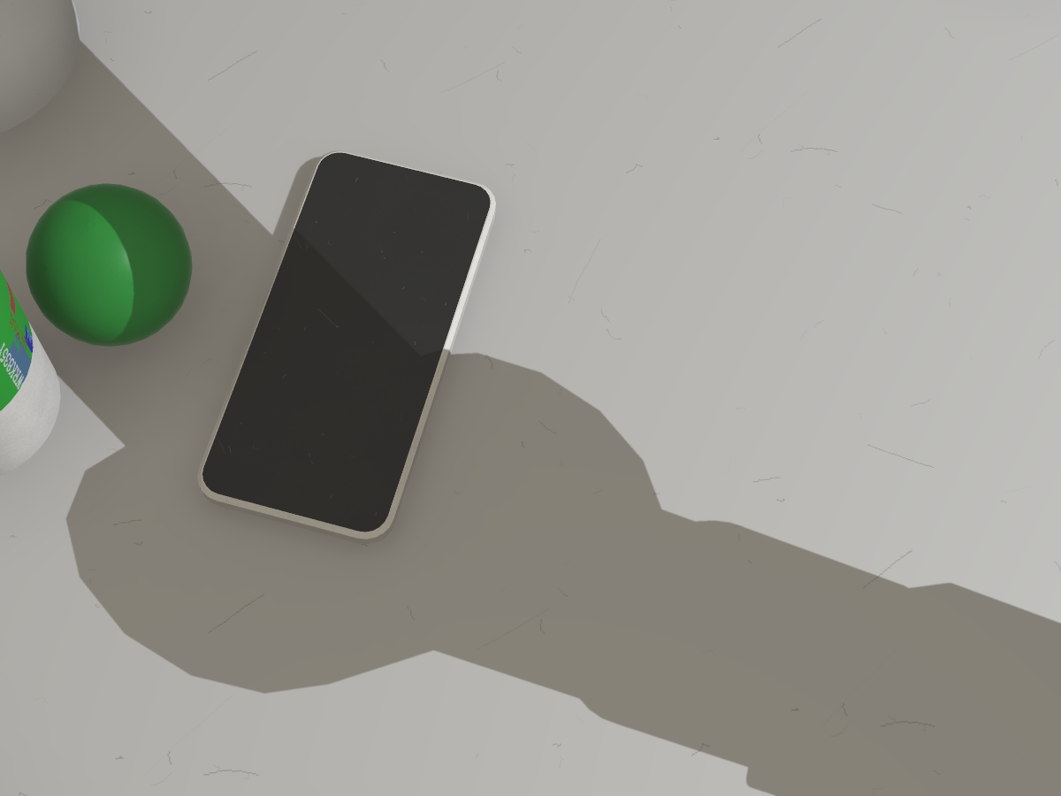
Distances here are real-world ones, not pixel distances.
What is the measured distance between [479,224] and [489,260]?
0.55 inches

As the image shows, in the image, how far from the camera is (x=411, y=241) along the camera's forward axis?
0.653 metres

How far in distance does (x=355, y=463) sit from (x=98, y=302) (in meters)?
0.102

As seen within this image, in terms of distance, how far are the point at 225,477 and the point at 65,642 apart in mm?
76

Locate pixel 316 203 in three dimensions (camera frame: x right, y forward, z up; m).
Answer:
(-0.079, 0.659, 0.072)

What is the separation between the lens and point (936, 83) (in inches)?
27.26

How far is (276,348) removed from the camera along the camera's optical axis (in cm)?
63.4

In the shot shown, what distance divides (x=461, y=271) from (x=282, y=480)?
101 mm

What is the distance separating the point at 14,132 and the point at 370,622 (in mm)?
240

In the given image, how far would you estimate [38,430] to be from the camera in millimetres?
619

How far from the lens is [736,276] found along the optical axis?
0.657 meters

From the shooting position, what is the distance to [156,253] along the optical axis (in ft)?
1.985

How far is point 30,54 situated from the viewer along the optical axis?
65.9cm

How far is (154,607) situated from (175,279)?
0.366ft

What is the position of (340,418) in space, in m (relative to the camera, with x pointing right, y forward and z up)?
(-0.066, 0.623, -0.007)

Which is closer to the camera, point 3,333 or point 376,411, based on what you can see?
point 3,333

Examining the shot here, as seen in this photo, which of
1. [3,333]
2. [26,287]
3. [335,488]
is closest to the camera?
[3,333]

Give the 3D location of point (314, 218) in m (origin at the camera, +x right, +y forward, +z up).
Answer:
(-0.079, 0.656, 0.066)

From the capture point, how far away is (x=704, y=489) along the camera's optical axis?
62.2 centimetres

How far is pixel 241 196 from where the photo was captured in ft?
2.196

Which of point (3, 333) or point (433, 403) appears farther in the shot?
point (433, 403)

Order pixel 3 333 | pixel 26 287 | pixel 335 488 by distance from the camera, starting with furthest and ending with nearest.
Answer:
1. pixel 26 287
2. pixel 335 488
3. pixel 3 333
